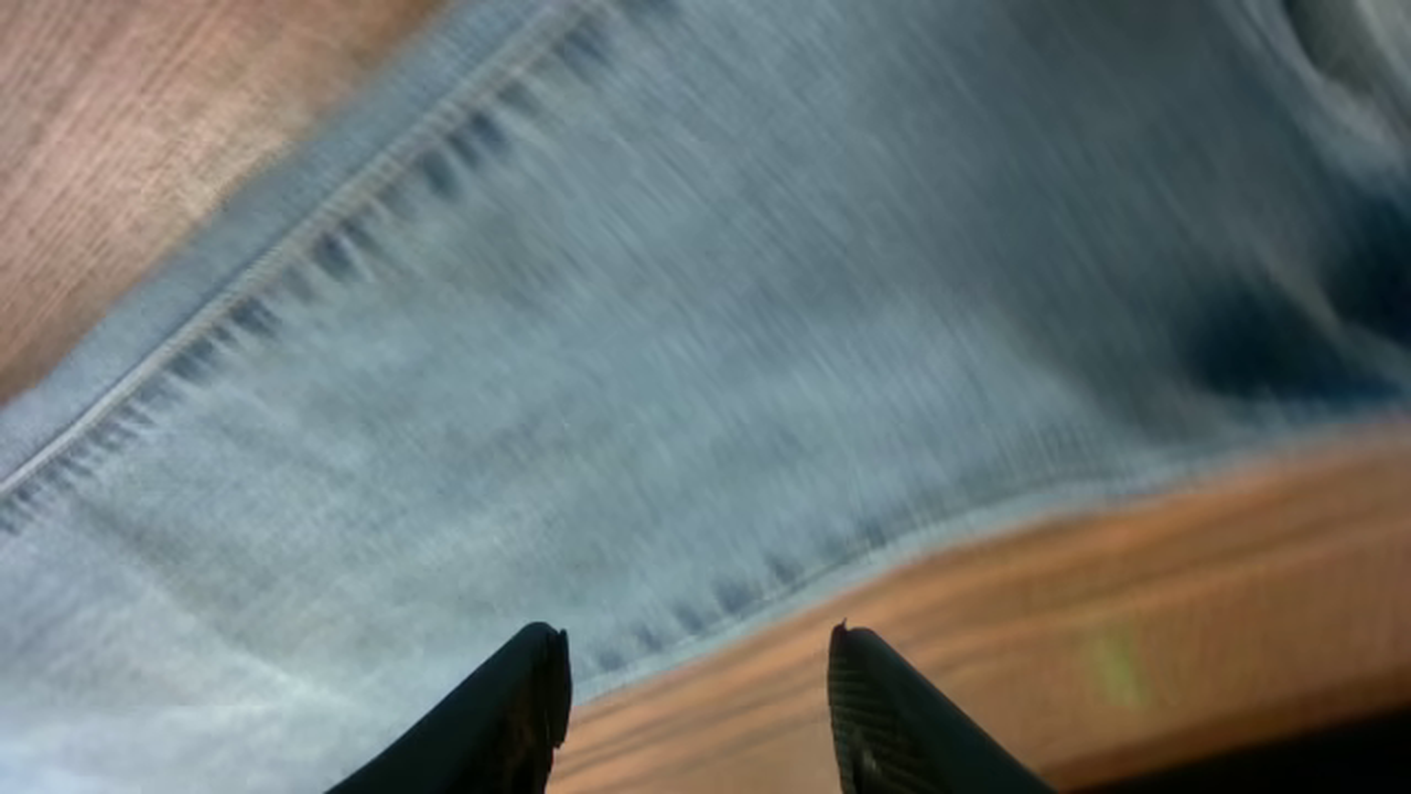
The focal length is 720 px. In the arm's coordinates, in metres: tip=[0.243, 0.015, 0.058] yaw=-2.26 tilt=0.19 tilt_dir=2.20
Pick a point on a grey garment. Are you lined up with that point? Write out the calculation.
Grey garment: pixel (737, 294)
Going straight down, the gripper lands at: (716, 368)
Error right in the image ≈ 0.004 m
Error up in the image ≈ 0.017 m
Image right, in the arm's axes = (cos(yaw), sin(yaw)) = (cos(-2.26), sin(-2.26)) = (-0.636, -0.772)
Image up, in the arm's axes = (-sin(yaw), cos(yaw)) = (0.772, -0.636)
Move = error right × image right + error up × image up = 0.004 × (-0.636, -0.772) + 0.017 × (0.772, -0.636) = (0.011, -0.014) m
Goal = tip + move = (0.243, 0.015) + (0.011, -0.014) = (0.254, 0.001) m
Length of the move = √(0.011² + (-0.014)²) = 0.018 m
Lined up (within 0.02 m)? 0.018 < 0.02, so yes
